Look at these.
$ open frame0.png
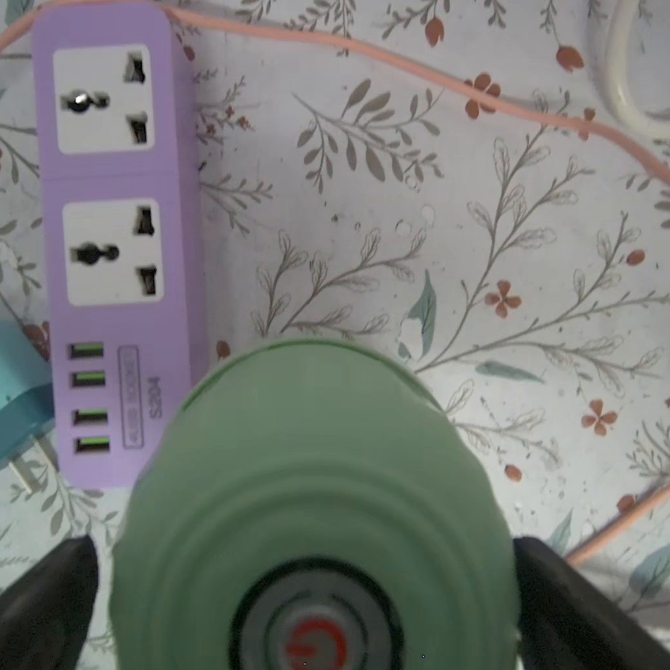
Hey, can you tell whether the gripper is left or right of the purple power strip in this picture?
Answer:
Right.
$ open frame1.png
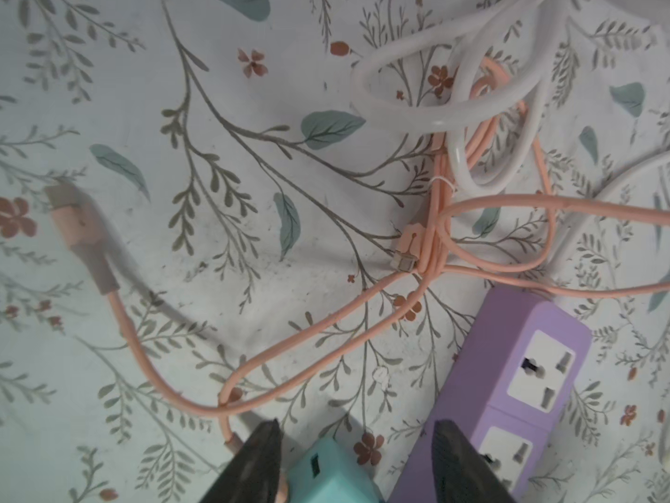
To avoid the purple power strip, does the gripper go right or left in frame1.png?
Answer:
Left.
